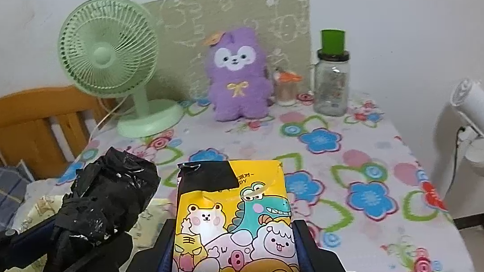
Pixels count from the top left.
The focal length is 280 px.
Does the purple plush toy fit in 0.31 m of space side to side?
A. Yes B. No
A
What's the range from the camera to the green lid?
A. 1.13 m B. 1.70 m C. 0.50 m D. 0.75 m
C
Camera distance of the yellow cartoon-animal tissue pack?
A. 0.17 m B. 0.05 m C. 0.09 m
C
